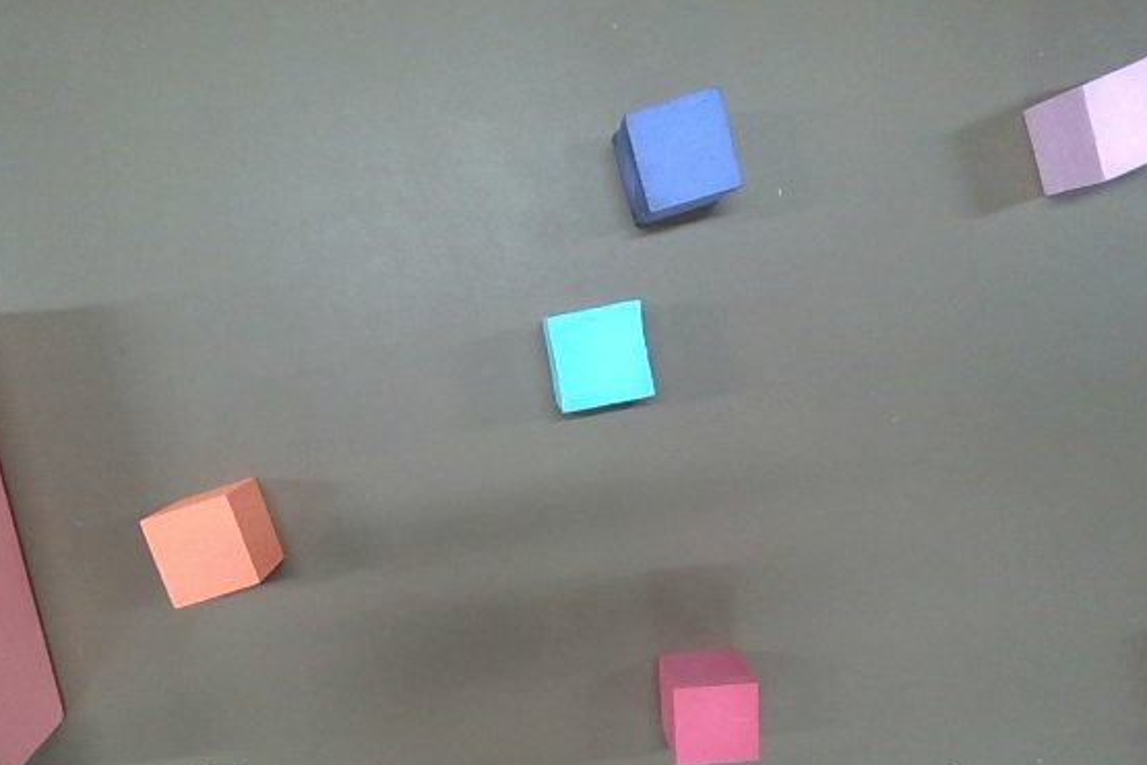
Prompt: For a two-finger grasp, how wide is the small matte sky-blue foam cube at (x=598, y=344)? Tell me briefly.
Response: 6.0 centimetres

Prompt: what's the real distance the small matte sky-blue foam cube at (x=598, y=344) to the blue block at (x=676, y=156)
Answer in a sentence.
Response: They're about 11.9 centimetres apart.

